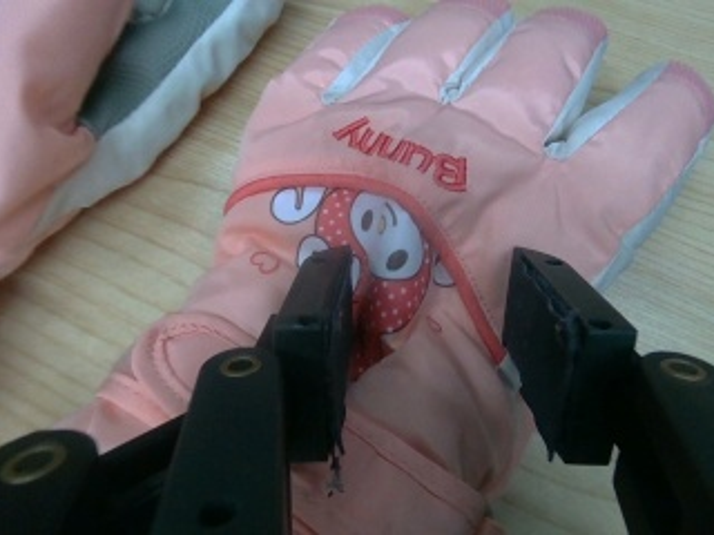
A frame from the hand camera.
Would pixel x=438, y=500 be more than 6 in from the camera in this shot?
=> No
Would pixel x=643, y=266 be farther from the viewpoint than pixel x=547, y=351?
=> Yes
What distance separates pixel x=643, y=266 from pixel x=353, y=166 in inches?
=> About 3.7 in
Checking: how far is pixel x=469, y=157 from my camera right now in inches?
=> About 4.4 in
Of pixel x=500, y=420 and pixel x=108, y=281, which sits deeper in the scene?
=> Pixel x=108, y=281
Tell me the distance from the camera to pixel x=353, y=166. (in inches)
=> About 4.4 in
